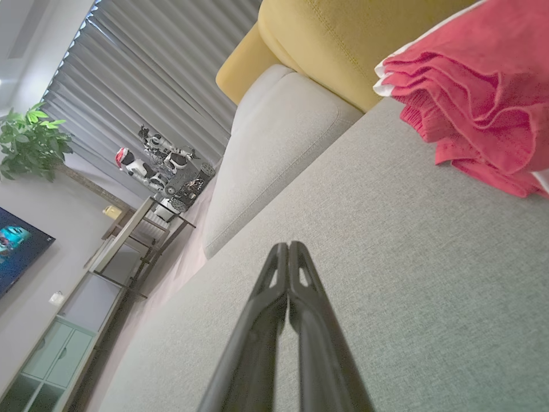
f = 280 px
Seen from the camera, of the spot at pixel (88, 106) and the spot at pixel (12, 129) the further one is the spot at pixel (88, 106).
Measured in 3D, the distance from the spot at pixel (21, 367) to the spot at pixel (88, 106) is 309 cm.
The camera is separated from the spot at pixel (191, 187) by 352 cm.
